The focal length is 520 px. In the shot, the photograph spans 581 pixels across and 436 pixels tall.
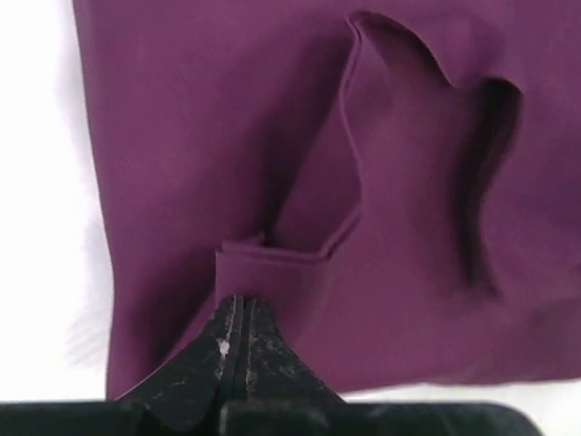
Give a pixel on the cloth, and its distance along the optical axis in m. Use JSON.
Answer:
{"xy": [234, 123], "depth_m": 0.202}

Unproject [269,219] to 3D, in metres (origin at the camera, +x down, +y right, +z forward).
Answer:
(0.001, -0.009, 0.209)

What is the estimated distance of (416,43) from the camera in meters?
0.218

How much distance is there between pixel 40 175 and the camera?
21.0cm

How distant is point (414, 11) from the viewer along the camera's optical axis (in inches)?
8.70

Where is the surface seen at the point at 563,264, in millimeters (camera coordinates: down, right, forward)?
(24, 140, 270)

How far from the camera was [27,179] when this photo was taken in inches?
8.19

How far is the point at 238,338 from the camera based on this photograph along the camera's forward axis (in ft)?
0.349

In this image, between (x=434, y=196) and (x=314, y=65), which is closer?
(x=314, y=65)

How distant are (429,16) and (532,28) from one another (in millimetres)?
67

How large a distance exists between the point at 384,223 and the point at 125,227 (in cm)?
11.0

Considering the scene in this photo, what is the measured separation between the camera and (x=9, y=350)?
0.211 m

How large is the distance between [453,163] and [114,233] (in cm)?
15.6

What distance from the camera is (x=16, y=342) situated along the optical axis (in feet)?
0.694

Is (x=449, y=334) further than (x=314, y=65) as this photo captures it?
Yes

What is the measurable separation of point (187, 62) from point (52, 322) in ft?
0.403

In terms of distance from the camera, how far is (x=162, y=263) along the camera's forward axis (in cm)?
19.0

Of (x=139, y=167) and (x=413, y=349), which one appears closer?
(x=139, y=167)
